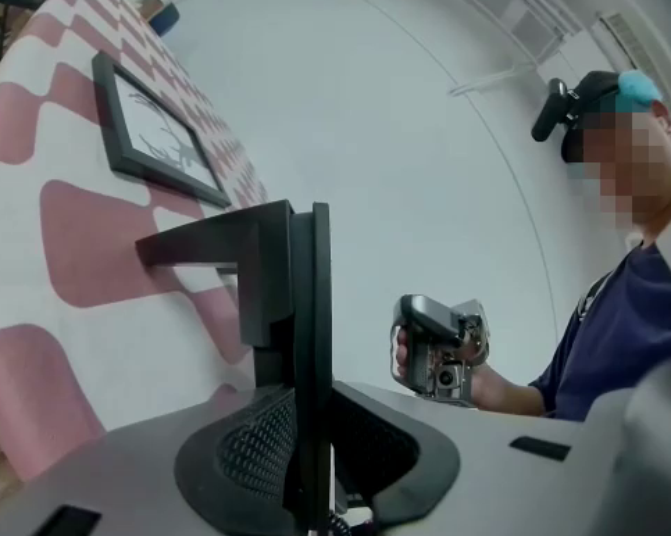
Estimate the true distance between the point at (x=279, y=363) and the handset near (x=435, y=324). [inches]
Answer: 7.2
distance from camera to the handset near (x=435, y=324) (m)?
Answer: 0.217
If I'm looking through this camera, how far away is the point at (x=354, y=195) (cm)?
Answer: 99.8
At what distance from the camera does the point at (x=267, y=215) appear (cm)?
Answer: 8.5
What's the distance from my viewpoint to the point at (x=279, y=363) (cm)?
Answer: 9.6
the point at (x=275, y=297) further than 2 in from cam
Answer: yes
